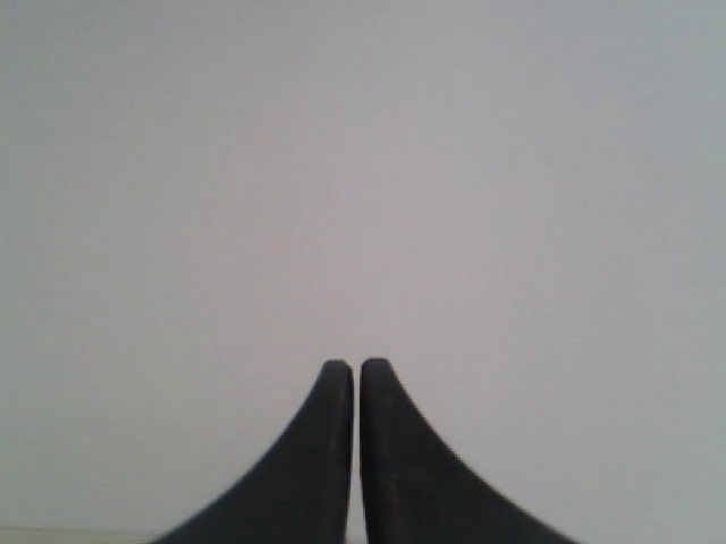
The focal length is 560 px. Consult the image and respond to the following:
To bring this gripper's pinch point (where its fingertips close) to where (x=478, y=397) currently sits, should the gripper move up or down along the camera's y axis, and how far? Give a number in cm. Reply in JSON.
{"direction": "down", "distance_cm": 15.8}

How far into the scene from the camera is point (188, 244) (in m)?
0.75

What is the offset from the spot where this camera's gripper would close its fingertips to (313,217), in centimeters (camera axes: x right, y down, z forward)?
(-6.2, -7.5, 61.3)

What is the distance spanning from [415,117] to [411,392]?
0.36m

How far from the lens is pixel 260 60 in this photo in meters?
0.73

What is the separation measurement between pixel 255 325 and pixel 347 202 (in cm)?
20.7

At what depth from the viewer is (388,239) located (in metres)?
0.72

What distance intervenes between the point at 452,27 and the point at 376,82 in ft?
0.37

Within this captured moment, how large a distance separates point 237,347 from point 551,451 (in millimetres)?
429

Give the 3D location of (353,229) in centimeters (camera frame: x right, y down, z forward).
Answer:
(-1.1, -2.7, 72.8)

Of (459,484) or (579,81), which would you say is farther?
(579,81)

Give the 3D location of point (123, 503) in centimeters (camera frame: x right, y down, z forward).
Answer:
(-33.4, 35.6, 79.1)

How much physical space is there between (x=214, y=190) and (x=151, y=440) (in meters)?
0.36

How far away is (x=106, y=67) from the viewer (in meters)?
0.75

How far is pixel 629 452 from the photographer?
705 mm

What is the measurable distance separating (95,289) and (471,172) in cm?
53.1

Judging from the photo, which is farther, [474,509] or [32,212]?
[32,212]

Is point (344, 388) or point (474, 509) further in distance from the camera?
point (344, 388)

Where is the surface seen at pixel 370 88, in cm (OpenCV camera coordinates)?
(1.1, -20.6, 71.8)

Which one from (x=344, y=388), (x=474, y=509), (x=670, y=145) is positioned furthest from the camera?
(x=670, y=145)

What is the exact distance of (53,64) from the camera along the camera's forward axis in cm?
75.5

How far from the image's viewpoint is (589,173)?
2.294 feet

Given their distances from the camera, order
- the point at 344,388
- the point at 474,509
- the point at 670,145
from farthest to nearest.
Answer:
the point at 670,145
the point at 344,388
the point at 474,509

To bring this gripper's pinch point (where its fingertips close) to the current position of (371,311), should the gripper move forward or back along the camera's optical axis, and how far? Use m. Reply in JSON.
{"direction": "forward", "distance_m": 0.610}

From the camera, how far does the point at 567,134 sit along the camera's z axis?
2.282 ft

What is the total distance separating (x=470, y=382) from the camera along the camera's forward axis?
0.72m

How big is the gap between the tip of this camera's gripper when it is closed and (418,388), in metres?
0.63
